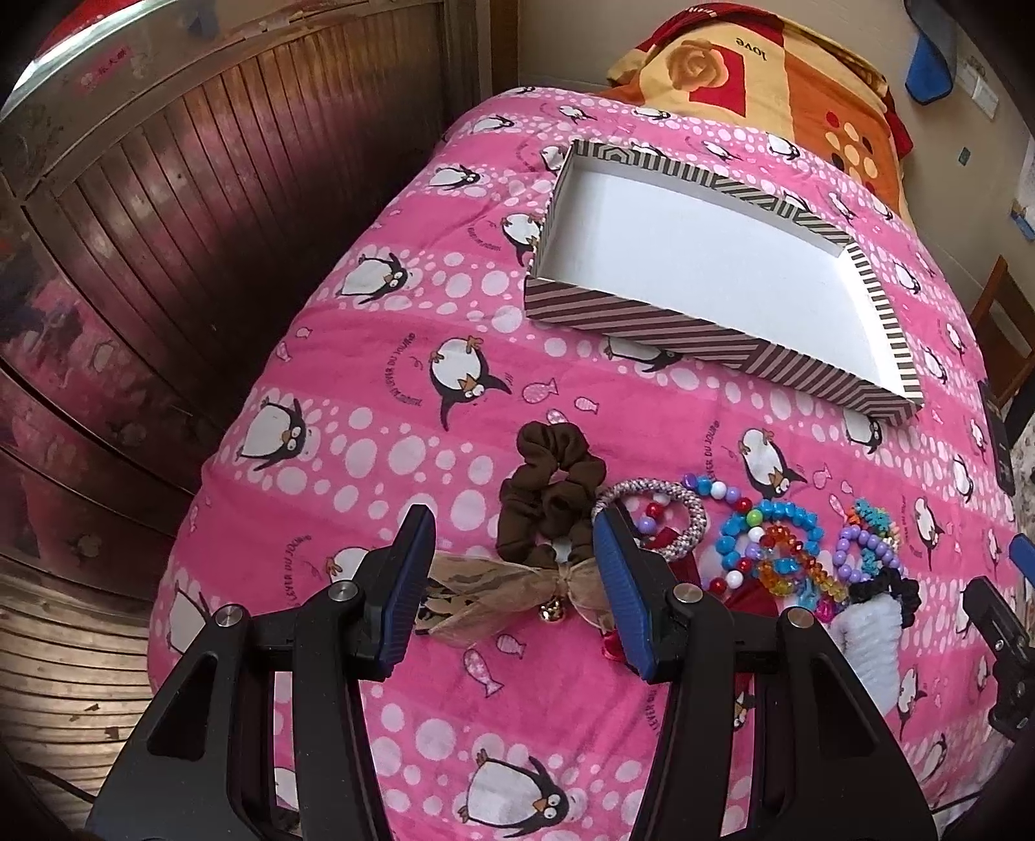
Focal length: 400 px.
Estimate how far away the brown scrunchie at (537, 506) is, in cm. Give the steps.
Actual size ≈ 4.5 cm
Edges: (500, 487), (594, 501)
Size in pixels = sqrt((594 - 500)^2 + (501 - 487)^2) = 95 px
Depth = focal length * actual size / size in pixels = 400 * 4.5 / 95 = 18.9 cm
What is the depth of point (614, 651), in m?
0.158
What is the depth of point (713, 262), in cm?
28.2
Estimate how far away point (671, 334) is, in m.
0.223
